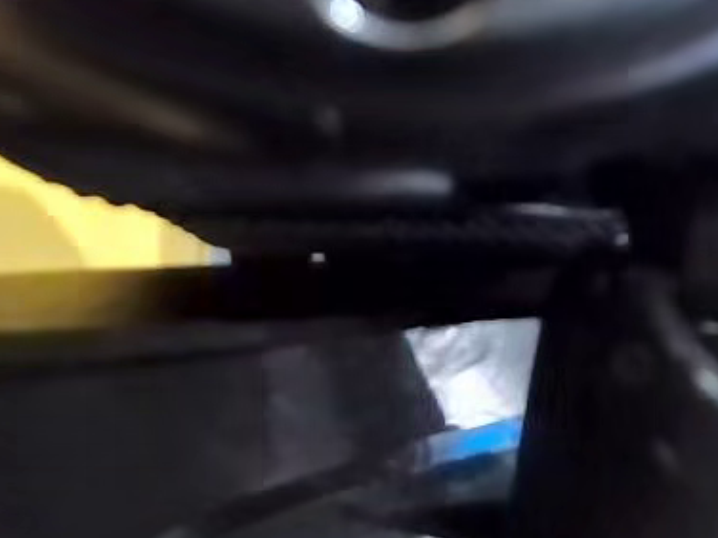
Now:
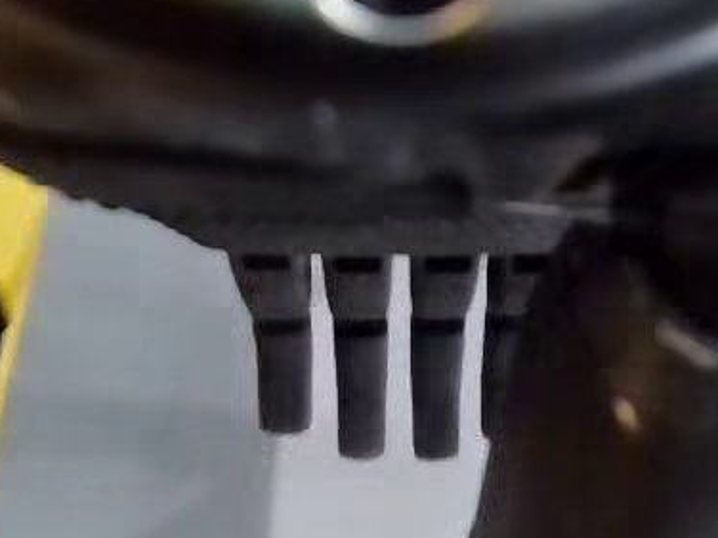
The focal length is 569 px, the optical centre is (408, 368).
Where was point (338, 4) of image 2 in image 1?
moved
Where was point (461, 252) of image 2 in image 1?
on the gripper
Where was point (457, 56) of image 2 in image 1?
on the gripper
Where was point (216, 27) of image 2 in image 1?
on the gripper
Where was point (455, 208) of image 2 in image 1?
on the gripper
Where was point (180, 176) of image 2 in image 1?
on the gripper
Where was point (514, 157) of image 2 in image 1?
on the gripper
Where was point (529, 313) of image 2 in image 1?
on the gripper
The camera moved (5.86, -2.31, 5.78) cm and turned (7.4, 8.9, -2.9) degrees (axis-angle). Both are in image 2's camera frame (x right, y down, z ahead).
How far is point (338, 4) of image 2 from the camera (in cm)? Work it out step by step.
In image 1: it moved, so can't triangulate
Depth ~ 3.9 cm
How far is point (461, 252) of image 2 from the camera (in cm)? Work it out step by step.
In image 1: it moves with the camera, so can't triangulate
Depth ~ 6.5 cm
